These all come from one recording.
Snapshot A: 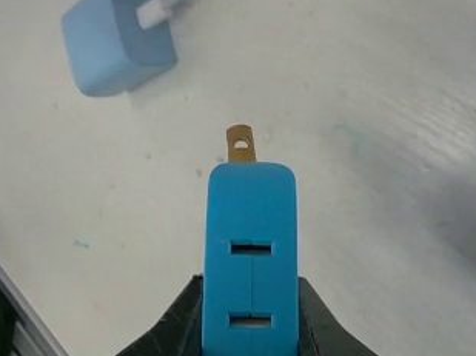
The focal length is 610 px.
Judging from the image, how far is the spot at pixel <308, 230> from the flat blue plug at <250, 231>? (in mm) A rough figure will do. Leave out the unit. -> 127
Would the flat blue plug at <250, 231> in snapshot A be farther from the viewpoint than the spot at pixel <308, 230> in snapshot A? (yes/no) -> No.
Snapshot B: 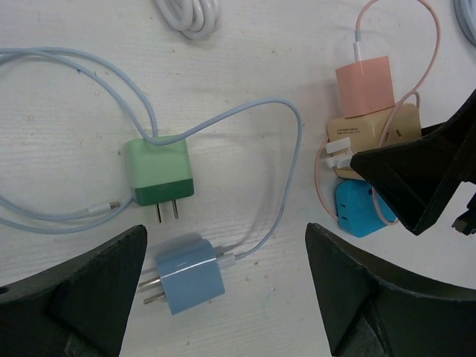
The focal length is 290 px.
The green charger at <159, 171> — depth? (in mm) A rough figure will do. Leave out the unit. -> 194
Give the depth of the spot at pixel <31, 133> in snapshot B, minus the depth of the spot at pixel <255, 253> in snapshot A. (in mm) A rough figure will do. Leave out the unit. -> 85
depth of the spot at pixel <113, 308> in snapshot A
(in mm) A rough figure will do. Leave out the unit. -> 337
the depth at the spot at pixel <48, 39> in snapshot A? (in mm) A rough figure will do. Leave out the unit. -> 344
